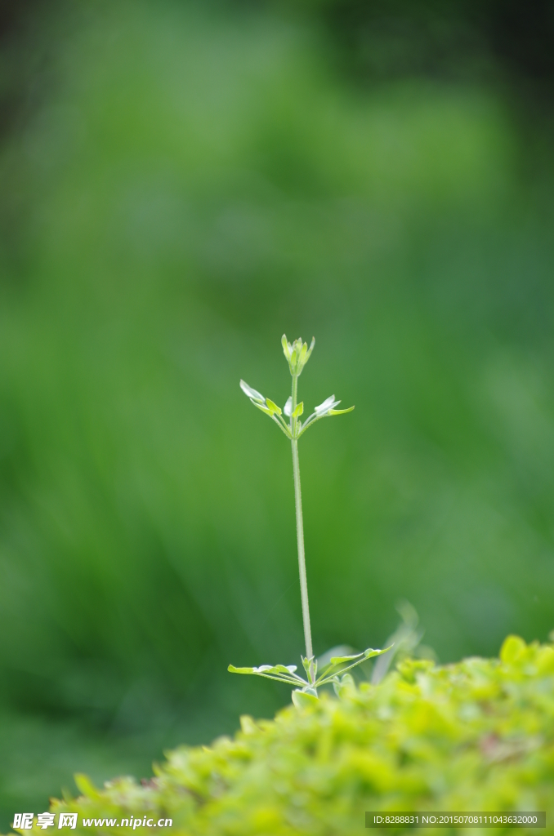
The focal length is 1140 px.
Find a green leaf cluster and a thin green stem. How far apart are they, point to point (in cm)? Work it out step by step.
Green leaf cluster: pixel (310, 670), depth ≈ 31.9 cm
Thin green stem: pixel (301, 540), depth ≈ 31.1 cm
Offset across the image ≈ 3.8 cm
Depth offset = 31.9 − 31.1 = 0.8 cm
Distance = √(offset across the image² + depth offset²) = √(3.8² + 0.8²) = 3.9 cm
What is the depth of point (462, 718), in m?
0.263
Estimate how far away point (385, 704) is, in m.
0.272
